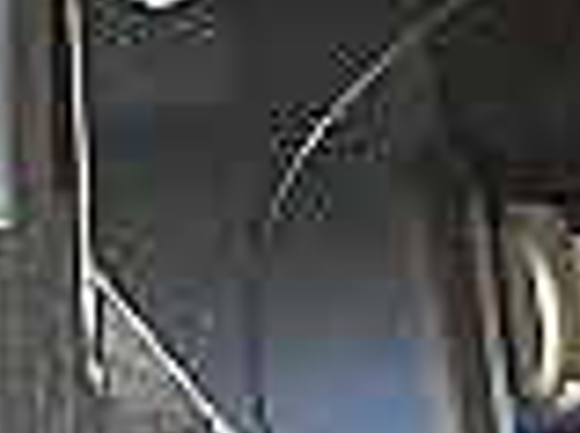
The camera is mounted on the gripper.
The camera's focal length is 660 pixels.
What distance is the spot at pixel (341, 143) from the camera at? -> Roughly 428 millimeters
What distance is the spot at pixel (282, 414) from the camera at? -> Roughly 384 millimeters
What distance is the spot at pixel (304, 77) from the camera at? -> Roughly 437 millimeters
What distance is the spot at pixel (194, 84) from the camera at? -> Roughly 428 millimeters
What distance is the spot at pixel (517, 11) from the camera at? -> Roughly 509 millimeters
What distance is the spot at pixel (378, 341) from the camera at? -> Roughly 397 millimeters
